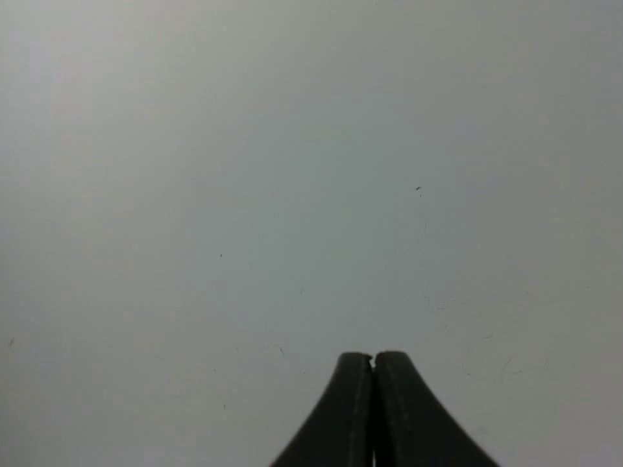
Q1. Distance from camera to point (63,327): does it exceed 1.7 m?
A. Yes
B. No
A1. B

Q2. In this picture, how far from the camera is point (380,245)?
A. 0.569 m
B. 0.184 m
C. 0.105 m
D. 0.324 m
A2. A

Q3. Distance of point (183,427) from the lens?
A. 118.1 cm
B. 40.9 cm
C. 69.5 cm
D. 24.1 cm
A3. C

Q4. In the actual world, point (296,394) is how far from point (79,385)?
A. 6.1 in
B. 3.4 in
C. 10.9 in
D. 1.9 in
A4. C

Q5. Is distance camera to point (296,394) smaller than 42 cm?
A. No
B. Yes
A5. A

